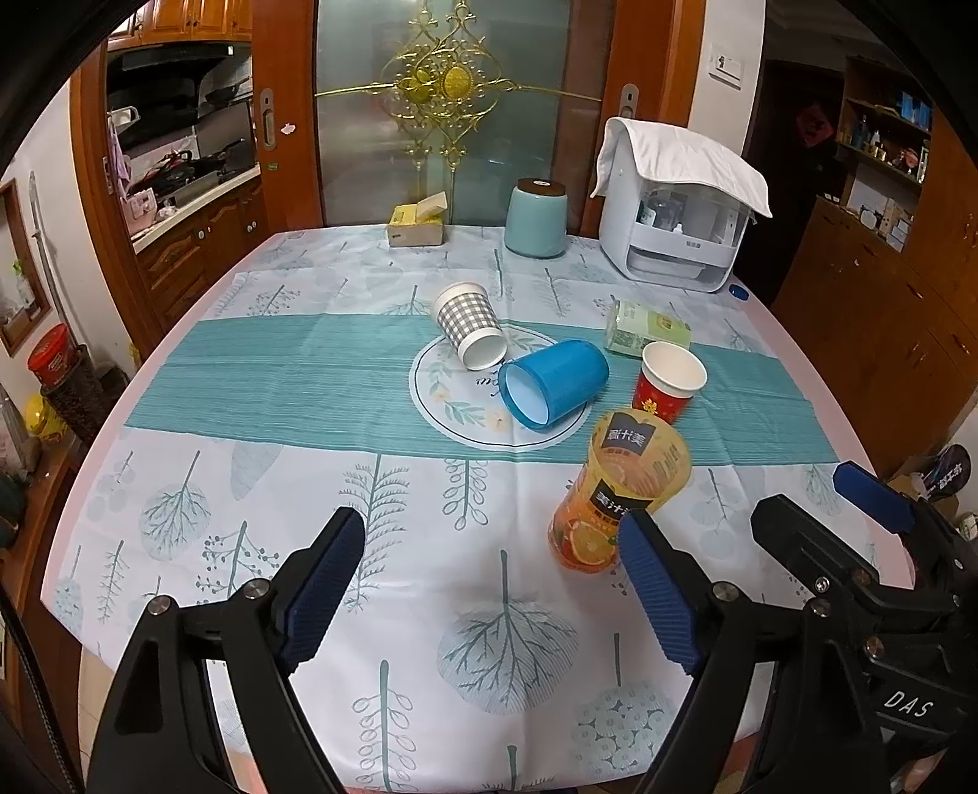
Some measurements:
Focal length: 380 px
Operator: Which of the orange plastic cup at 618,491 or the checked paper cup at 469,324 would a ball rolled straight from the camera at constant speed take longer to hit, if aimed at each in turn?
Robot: the checked paper cup
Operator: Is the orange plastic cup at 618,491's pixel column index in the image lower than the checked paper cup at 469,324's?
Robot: no
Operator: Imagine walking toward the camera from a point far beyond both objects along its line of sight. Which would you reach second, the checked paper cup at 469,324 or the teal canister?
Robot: the checked paper cup
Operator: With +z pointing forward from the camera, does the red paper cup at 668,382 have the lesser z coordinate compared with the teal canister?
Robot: yes
